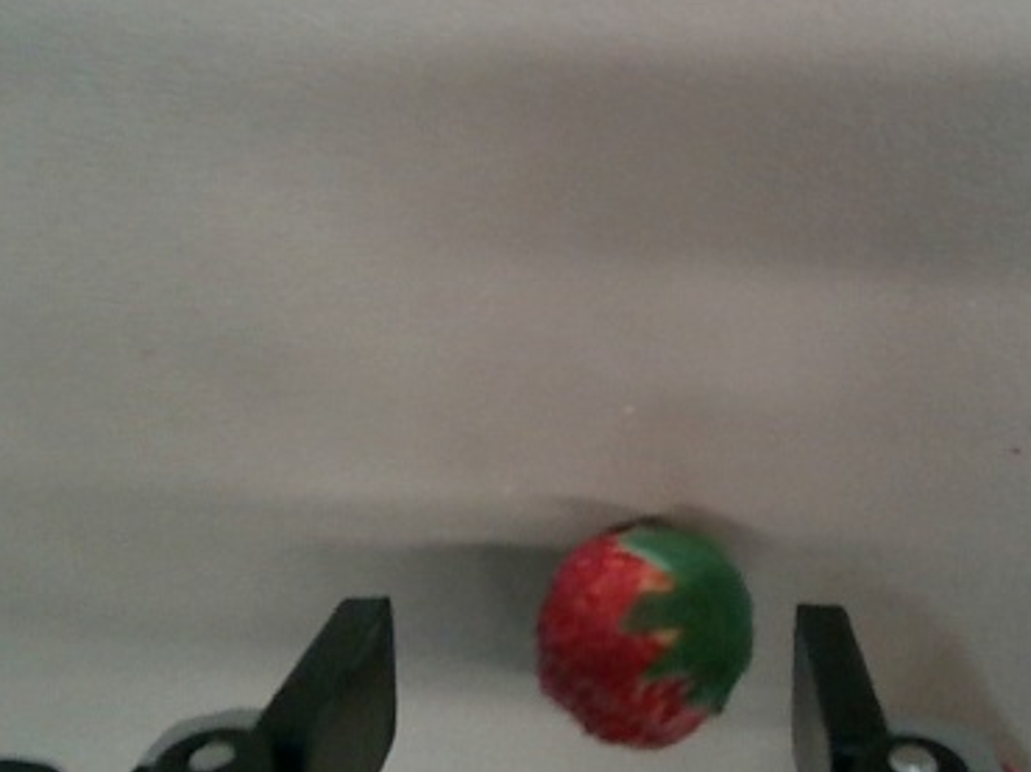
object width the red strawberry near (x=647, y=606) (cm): 3.1
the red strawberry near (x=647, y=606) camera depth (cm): 15.4
